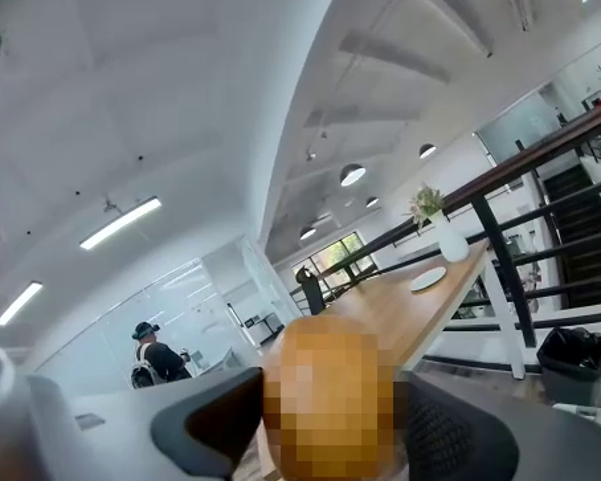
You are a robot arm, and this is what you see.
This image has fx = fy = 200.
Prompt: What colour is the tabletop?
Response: The tabletop is light brown.

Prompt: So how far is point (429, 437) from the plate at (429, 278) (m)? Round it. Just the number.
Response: 0.7

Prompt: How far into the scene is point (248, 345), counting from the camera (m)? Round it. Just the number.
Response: 3.2

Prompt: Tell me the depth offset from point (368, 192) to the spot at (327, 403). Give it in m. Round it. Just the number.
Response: -6.9

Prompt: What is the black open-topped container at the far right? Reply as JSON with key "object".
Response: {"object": "trash bin"}

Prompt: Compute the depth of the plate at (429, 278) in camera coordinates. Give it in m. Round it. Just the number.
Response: 0.6

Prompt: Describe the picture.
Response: A tilted view from a gripper shows a pixelated orange object between its jaws, in a bright white indoor space with a table, a dark railing, ceiling lights and someone wearing a backpack.

